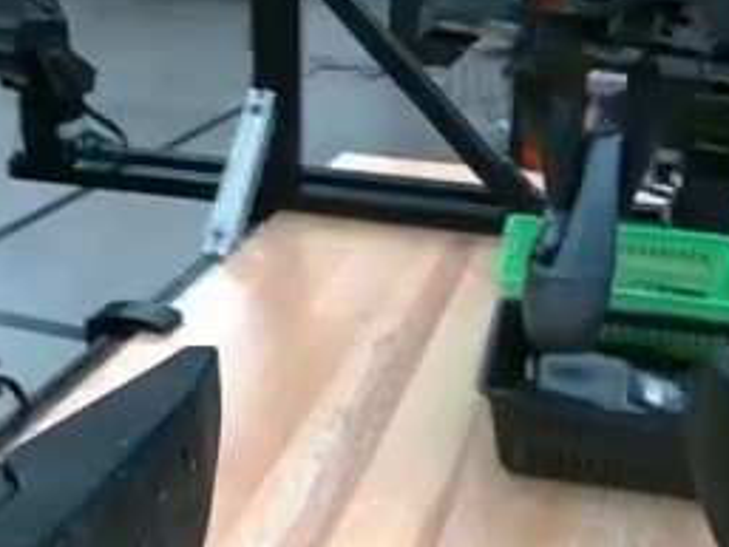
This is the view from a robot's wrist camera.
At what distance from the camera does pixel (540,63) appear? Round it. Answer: Roughly 0.42 meters.
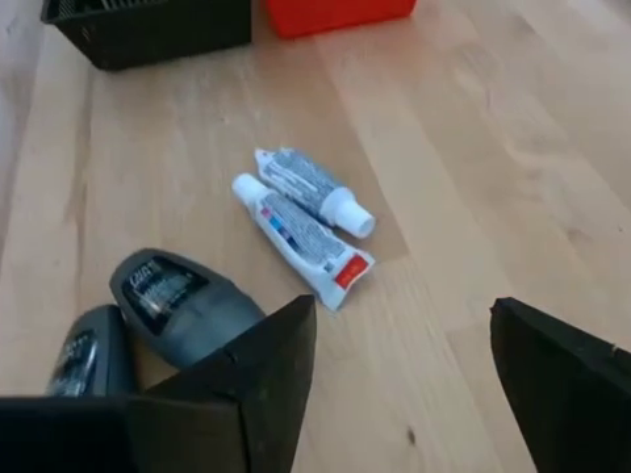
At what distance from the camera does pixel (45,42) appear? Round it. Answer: Roughly 0.41 meters.
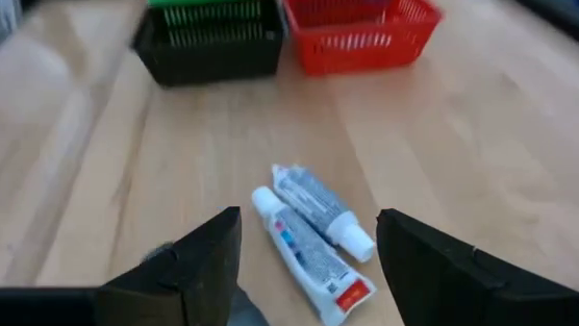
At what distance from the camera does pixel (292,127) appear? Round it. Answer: Roughly 0.31 meters.
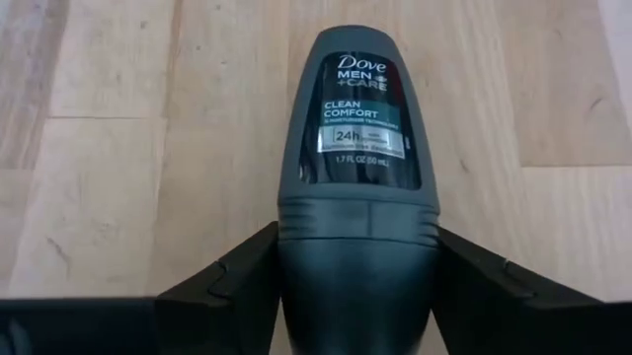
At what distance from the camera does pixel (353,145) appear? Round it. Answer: Roughly 0.08 meters.
